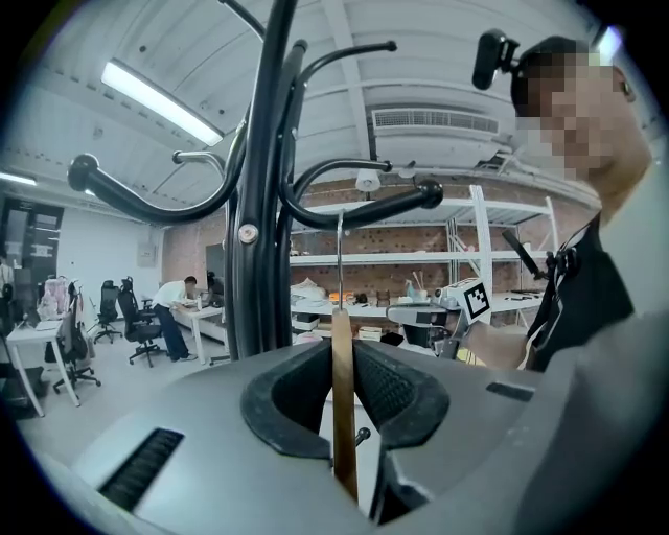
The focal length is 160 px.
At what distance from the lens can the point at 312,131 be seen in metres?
1.471

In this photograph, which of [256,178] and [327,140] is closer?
[256,178]

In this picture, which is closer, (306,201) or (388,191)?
(388,191)

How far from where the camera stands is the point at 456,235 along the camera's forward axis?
146.6 cm

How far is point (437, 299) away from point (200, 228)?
3919 millimetres

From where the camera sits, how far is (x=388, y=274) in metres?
1.768

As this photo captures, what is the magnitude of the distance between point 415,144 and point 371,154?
1.888 ft

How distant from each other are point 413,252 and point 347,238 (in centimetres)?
78.9

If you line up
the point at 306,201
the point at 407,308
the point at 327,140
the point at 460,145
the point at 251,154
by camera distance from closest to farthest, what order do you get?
the point at 251,154, the point at 407,308, the point at 460,145, the point at 327,140, the point at 306,201

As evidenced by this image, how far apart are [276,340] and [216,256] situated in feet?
7.771

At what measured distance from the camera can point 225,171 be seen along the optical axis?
9.8 centimetres

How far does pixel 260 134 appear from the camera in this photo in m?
0.096

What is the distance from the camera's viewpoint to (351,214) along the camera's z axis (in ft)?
0.336

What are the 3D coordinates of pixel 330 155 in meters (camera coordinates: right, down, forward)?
(-0.058, -1.504, 1.891)

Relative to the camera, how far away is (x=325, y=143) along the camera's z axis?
1.681m

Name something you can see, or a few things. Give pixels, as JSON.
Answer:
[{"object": "hanger", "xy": [342, 418]}]

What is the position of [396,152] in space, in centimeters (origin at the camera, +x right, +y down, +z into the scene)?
(65.6, -121.6, 141.3)

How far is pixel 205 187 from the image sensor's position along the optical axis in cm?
230.8
